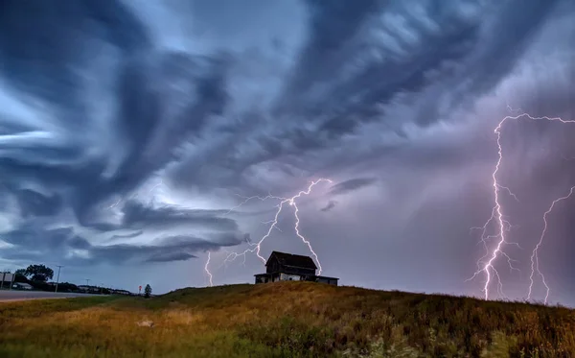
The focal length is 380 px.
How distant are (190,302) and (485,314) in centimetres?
3465

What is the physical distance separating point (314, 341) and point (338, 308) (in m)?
8.02

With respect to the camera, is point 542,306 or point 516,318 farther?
point 542,306

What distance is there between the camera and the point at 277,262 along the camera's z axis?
71.4 meters

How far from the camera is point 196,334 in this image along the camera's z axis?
1434 cm

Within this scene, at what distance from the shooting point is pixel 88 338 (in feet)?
40.1

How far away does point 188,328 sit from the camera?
53.7 feet

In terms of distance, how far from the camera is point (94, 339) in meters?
12.0

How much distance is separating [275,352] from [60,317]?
13.8 meters

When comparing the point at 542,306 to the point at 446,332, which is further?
the point at 542,306

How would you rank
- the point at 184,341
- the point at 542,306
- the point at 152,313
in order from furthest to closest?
1. the point at 152,313
2. the point at 542,306
3. the point at 184,341

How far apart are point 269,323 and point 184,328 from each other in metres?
3.78

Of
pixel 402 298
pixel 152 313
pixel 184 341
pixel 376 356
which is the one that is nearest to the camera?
pixel 376 356

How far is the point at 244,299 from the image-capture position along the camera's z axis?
120 ft

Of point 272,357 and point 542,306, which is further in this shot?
point 542,306

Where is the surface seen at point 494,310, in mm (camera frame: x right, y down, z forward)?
(7624, 4847, 14039)

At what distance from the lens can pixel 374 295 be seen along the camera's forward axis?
80.2ft

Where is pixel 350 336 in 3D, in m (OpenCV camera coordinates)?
(2.16, 5.40, 13.07)

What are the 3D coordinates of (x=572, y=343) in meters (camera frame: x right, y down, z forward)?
(7.12, 4.09, 9.49)

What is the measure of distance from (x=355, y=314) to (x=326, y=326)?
2.83m

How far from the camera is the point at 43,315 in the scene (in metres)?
19.8

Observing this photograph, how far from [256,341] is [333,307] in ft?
28.5

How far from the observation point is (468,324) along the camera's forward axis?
12.7 meters
